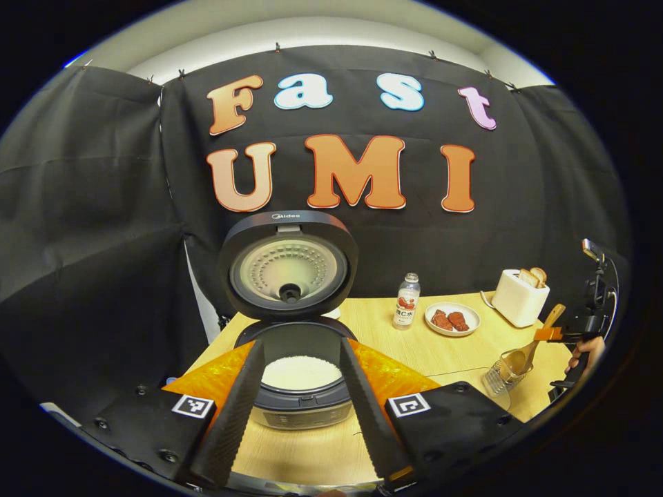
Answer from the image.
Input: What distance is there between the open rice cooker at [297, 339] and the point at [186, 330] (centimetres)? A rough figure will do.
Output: Approximately 87 centimetres
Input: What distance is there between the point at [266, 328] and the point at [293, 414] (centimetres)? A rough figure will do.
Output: Approximately 20 centimetres
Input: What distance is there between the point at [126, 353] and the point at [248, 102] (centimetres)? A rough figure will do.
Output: Approximately 125 centimetres
